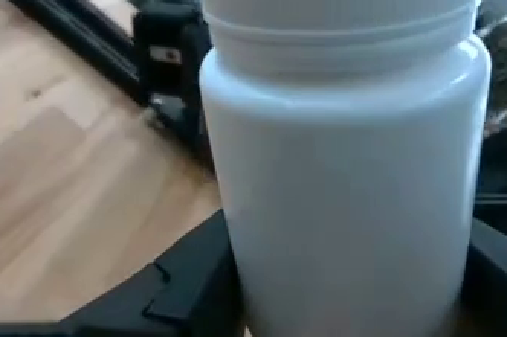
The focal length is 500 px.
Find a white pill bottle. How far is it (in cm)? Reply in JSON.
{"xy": [339, 141], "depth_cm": 5.8}
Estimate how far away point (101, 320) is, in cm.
5.8
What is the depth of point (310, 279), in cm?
6.8
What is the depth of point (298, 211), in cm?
6.4
